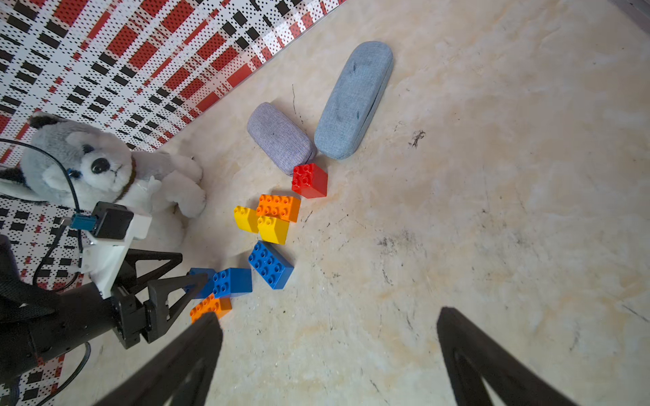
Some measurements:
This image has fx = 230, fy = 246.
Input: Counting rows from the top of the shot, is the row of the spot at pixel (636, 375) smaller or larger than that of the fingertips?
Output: Larger.
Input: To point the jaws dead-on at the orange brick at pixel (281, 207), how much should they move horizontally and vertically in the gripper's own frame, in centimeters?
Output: Left: 7 centimeters, down: 7 centimeters.
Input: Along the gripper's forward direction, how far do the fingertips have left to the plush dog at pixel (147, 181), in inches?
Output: 11 inches.
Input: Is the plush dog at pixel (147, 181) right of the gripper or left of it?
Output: Left.
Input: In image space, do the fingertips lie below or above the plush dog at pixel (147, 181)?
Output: Below.
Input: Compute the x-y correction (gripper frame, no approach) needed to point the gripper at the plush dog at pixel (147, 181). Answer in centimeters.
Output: Left: 29 centimeters, down: 5 centimeters.
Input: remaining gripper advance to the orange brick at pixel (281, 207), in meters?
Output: 0.22 meters.
